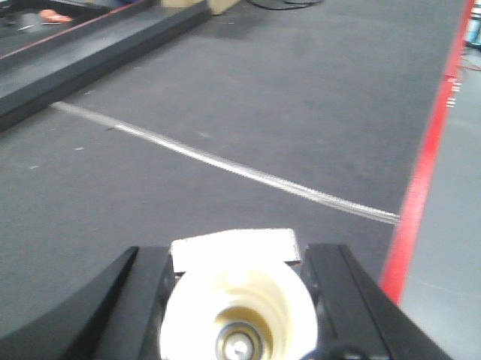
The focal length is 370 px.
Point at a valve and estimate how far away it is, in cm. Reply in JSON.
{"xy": [239, 300], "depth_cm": 19.2}
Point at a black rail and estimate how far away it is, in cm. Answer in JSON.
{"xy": [83, 60], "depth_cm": 99.3}
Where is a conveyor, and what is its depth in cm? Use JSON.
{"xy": [263, 97], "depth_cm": 94.9}
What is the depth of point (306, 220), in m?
0.634
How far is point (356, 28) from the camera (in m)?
1.276
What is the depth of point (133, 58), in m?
1.153
